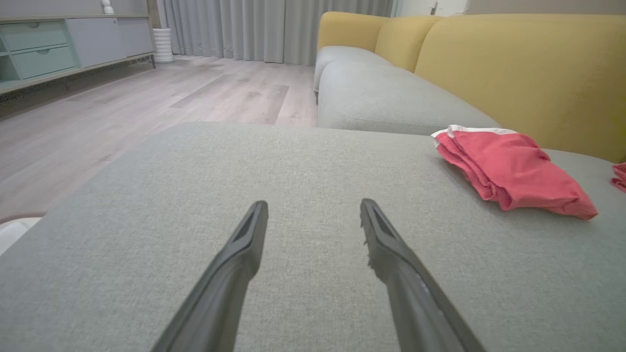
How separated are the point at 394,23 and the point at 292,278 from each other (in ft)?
8.243

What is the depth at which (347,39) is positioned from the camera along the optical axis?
102.88 inches

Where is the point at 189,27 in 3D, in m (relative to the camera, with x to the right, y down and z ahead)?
(-1.739, -2.249, 3.284)

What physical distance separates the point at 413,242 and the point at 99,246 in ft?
0.997

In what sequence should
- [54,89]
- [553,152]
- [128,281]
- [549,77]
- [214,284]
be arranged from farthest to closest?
[54,89], [549,77], [553,152], [128,281], [214,284]

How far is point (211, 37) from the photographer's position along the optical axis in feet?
11.034

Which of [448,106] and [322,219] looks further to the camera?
[448,106]

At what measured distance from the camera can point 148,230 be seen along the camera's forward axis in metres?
0.235

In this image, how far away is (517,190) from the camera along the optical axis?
0.269 metres

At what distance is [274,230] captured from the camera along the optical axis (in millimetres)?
244

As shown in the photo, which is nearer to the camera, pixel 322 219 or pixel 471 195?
pixel 322 219

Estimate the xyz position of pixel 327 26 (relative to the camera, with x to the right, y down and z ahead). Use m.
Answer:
(0.165, -1.761, 2.589)

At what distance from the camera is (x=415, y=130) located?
70.7 centimetres

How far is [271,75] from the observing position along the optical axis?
2750 millimetres

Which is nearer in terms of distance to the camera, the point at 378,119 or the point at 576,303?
the point at 576,303

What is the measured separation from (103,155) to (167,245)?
117.3 centimetres

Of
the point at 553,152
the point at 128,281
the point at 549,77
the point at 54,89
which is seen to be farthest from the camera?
the point at 54,89

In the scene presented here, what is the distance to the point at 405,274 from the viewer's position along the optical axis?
0.228 feet

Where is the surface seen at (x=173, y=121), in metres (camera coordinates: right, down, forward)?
(-0.836, -0.395, 1.417)

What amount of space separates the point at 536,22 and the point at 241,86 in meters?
2.039

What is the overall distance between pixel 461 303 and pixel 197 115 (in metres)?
1.661

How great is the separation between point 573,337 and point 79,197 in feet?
1.714

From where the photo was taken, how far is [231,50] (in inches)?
136.24
